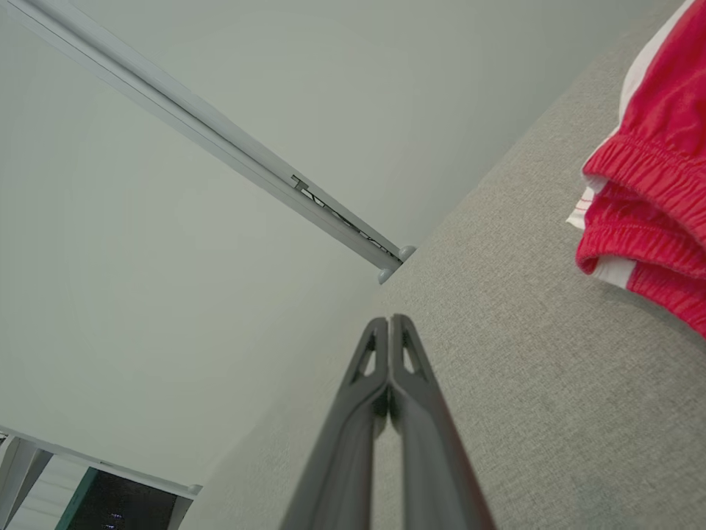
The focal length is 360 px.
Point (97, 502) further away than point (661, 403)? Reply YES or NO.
YES.
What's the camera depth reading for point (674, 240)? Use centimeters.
13 cm.
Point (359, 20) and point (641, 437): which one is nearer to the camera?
Point (641, 437).
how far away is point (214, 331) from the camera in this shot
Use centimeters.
86 cm.
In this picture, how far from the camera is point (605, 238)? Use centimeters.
15 cm.
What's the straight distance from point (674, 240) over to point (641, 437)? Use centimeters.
8 cm.
